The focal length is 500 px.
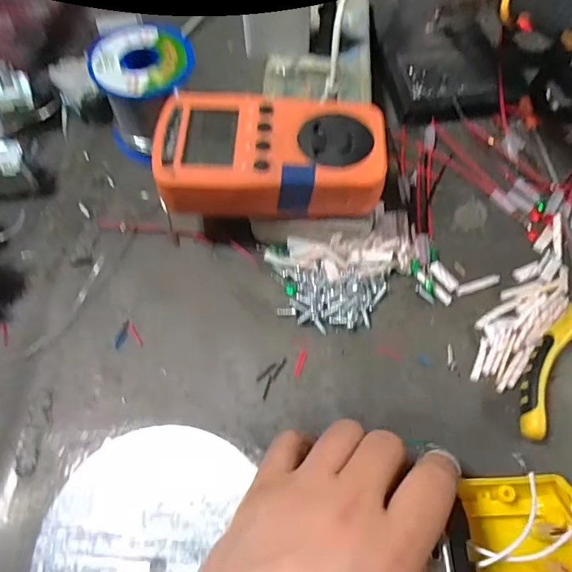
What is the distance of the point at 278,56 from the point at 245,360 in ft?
0.727

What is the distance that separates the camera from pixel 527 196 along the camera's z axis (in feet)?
1.097

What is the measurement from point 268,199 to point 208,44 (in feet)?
0.738

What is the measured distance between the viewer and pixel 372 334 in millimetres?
293

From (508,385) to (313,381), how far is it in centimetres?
10.8

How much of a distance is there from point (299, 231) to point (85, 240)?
0.140m

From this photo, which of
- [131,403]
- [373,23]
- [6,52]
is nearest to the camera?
[131,403]

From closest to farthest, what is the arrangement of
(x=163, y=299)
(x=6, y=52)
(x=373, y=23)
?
(x=163, y=299) → (x=6, y=52) → (x=373, y=23)

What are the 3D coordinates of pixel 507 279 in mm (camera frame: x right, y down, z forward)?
(139, -4, 310)

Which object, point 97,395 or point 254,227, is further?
point 254,227

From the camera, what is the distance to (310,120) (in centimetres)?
28.4

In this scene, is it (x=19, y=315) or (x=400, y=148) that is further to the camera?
(x=400, y=148)

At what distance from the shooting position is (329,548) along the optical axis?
17.0 centimetres

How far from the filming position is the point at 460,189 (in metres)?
0.342

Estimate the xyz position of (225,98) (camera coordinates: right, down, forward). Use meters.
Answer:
(-0.036, -0.110, 0.290)

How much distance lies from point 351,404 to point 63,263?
0.198m

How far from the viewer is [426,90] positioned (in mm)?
369

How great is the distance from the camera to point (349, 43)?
36.4cm

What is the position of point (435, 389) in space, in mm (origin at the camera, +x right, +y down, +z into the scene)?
(84, 58, 278)

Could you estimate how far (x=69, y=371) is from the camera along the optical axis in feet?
0.928

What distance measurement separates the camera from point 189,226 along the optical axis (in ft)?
1.054

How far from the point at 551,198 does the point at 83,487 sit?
33.1 centimetres

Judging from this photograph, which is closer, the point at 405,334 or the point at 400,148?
the point at 405,334
